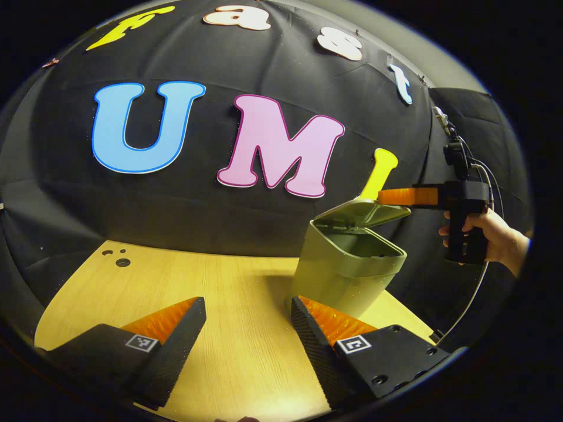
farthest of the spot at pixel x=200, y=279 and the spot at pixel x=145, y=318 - the spot at pixel x=200, y=279
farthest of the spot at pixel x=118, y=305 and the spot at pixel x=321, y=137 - the spot at pixel x=321, y=137
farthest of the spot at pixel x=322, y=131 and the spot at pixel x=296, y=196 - the spot at pixel x=296, y=196
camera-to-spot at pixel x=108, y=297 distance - 273 millimeters
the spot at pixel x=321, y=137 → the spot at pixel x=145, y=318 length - 589 millimeters
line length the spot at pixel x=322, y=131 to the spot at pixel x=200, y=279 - 627 millimeters
